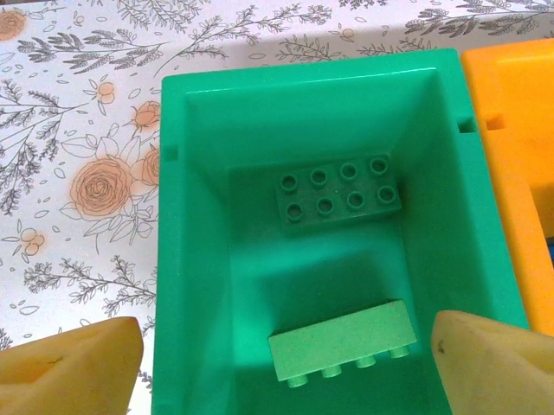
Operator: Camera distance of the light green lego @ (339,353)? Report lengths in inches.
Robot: 5.8 in.
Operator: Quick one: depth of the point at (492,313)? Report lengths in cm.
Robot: 10.7 cm.
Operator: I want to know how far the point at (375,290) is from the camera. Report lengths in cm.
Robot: 18.3 cm.
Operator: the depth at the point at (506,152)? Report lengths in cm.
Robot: 11.9 cm.
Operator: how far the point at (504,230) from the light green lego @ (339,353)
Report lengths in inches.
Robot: 3.2 in.
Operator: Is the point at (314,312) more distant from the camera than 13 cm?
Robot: Yes.
